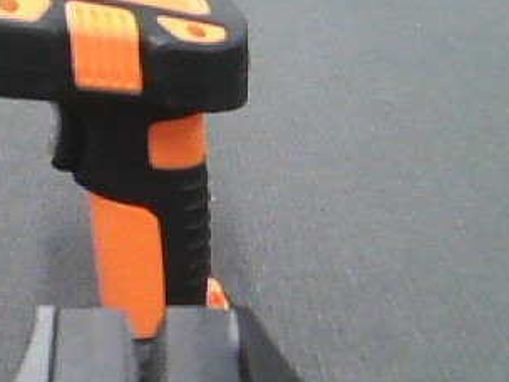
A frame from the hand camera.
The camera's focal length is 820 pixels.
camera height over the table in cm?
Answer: 26.3 cm
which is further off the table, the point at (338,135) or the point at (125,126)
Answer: The point at (125,126)
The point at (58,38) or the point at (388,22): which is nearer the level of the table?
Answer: The point at (388,22)
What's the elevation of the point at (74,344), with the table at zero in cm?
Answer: 18.6 cm
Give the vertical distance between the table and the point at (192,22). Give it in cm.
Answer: 16.1 cm
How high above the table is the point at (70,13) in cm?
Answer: 17.1 cm
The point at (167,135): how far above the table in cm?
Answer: 12.0 cm
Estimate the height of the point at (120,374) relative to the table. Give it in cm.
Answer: 18.7 cm
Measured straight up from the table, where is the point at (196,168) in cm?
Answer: 10.2 cm
